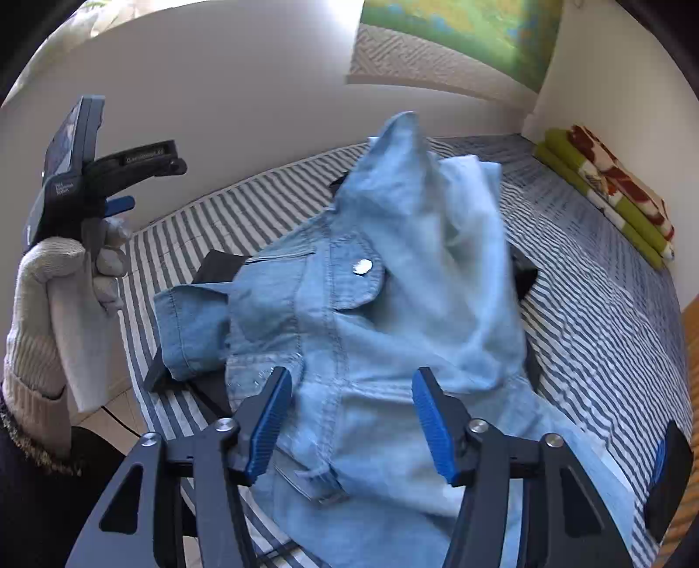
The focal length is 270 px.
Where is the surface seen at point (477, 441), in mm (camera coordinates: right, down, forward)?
(37, 40, 65)

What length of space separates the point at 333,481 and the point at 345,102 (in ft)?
2.380

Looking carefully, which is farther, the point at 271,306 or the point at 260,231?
the point at 260,231

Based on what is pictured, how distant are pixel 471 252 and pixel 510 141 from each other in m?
1.368

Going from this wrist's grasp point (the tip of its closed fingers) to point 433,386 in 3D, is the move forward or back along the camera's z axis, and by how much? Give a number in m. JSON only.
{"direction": "back", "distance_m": 0.034}

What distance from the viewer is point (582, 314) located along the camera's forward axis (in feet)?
1.200

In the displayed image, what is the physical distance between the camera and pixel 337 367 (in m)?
0.201

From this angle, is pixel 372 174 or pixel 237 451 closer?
pixel 237 451

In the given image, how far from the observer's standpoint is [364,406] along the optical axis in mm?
177

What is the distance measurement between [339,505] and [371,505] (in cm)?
2.9

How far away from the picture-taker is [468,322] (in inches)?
7.86

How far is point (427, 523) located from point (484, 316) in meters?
0.199

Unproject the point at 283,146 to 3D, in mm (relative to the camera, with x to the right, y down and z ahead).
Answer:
(-157, -365, 541)

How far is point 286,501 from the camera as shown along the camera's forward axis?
0.190 m

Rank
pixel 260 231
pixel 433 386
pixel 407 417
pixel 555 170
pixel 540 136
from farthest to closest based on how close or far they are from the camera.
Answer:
pixel 540 136 > pixel 555 170 > pixel 260 231 > pixel 407 417 > pixel 433 386

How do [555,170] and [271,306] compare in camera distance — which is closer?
[271,306]

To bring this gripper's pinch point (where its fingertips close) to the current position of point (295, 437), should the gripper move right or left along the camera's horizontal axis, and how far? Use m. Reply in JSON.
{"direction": "left", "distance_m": 0.042}

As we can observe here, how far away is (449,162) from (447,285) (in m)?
0.143

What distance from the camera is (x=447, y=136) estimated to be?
33.46 inches

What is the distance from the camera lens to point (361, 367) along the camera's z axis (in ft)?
0.652

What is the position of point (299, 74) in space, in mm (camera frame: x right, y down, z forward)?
(-109, -481, 411)

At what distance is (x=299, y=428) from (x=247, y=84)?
0.577 meters

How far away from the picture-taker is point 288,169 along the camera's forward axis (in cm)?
54.3

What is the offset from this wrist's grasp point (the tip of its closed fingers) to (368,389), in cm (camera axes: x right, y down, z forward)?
(1.1, 2.5, 5.3)

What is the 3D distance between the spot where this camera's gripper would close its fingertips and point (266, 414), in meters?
0.057

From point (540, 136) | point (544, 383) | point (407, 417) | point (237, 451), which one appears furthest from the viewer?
point (540, 136)

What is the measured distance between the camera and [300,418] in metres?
0.183
